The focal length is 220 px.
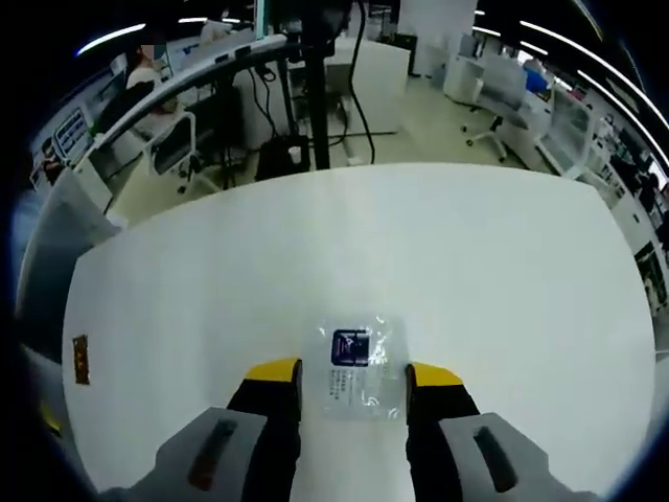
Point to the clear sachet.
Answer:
[359,366]

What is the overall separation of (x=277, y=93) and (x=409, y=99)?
1.71 metres

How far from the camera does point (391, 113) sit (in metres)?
1.38

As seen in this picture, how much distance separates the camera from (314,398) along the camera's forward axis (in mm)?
109

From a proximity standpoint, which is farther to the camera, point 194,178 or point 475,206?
point 194,178

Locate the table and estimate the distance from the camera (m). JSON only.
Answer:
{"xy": [502, 272], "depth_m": 0.150}

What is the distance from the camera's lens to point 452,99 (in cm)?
211.2

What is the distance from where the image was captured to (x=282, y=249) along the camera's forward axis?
0.517 ft

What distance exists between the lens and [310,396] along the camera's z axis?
4.32 inches

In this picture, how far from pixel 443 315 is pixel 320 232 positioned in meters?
0.11

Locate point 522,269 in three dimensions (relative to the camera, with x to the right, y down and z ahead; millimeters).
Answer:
(153, 6, 152)

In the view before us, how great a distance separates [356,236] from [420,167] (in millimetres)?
115

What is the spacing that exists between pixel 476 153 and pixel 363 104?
3.360 ft

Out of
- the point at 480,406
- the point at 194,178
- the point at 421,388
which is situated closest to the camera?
the point at 421,388

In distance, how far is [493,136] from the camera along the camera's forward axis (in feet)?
4.83

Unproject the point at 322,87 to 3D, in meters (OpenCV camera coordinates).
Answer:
(-0.050, -0.329, 0.318)

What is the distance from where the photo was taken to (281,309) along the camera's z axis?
0.14 m

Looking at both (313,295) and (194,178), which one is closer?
(313,295)

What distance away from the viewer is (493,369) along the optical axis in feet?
0.37
